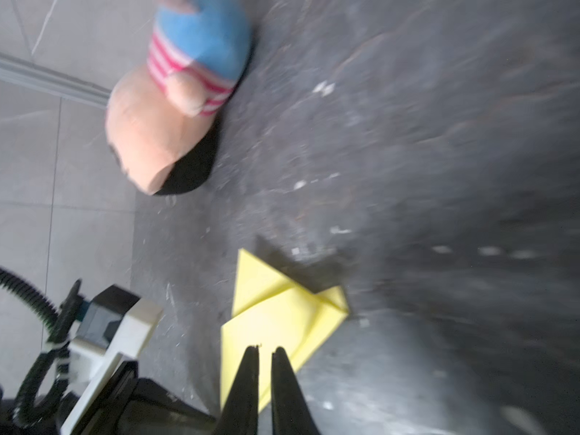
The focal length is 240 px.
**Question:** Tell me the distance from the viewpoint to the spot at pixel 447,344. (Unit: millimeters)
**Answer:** 93

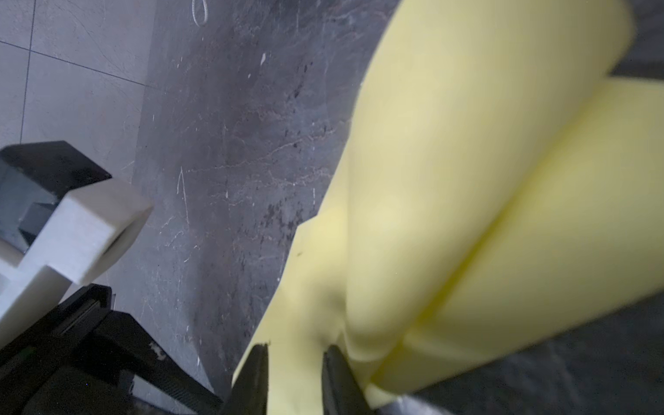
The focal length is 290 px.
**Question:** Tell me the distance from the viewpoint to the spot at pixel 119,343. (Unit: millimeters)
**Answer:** 134

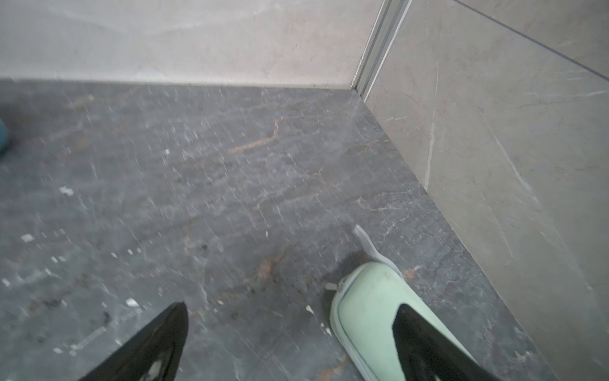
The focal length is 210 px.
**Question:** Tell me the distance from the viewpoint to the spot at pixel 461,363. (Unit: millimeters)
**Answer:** 60

